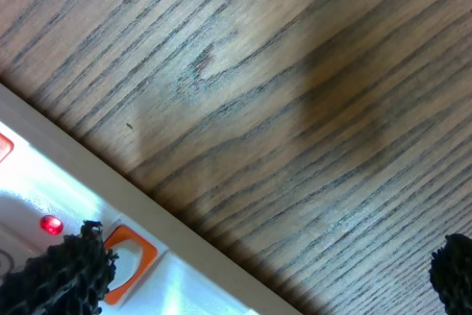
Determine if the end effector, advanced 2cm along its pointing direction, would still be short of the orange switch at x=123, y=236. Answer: No.
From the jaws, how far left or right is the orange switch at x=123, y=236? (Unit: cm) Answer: Left 4.9cm.
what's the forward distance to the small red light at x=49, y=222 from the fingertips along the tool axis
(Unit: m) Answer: 0.007m.
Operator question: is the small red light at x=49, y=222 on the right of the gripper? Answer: No.
